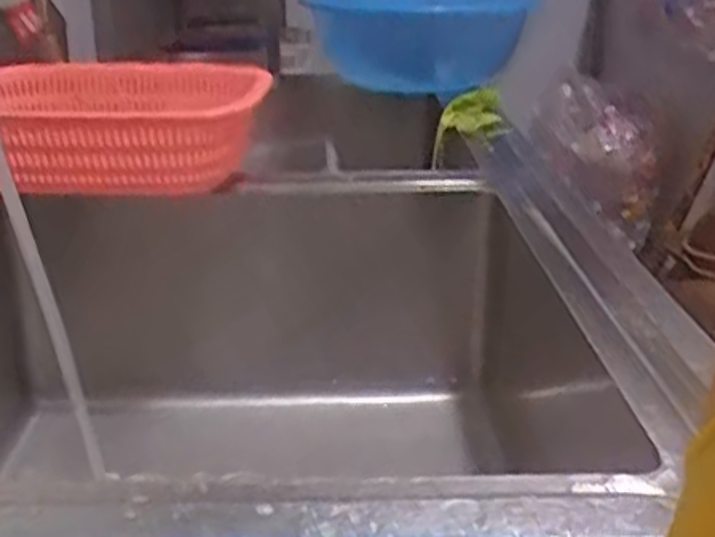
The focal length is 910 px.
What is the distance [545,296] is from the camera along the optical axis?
3.382 feet

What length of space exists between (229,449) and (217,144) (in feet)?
1.036

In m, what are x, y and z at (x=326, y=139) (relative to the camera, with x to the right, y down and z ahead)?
(-0.051, -0.210, 1.491)

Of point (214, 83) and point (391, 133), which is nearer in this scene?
point (214, 83)

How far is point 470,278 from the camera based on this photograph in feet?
3.314

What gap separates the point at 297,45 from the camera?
2.726 m

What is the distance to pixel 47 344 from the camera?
0.966 meters

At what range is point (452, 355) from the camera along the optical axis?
1.032 m

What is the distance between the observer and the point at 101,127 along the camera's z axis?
35.81 inches

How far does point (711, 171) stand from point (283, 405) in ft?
5.658

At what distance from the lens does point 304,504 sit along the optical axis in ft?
1.412

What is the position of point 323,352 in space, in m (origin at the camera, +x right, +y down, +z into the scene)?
(-0.042, 0.102, 1.111)

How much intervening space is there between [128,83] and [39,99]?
0.130 metres

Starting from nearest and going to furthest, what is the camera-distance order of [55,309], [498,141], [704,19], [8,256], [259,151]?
[8,256], [55,309], [498,141], [259,151], [704,19]

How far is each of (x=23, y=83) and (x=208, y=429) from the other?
18.92 inches

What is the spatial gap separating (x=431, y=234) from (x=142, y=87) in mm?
380

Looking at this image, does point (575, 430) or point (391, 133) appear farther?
point (391, 133)

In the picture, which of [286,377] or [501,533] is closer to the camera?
[501,533]

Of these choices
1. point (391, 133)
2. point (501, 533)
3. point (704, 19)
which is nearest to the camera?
point (501, 533)

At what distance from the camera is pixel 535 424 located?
0.997 metres

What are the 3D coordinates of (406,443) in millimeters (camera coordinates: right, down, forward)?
(52, 188, 982)

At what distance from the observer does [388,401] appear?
101.0 cm

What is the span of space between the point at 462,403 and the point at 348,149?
668 millimetres
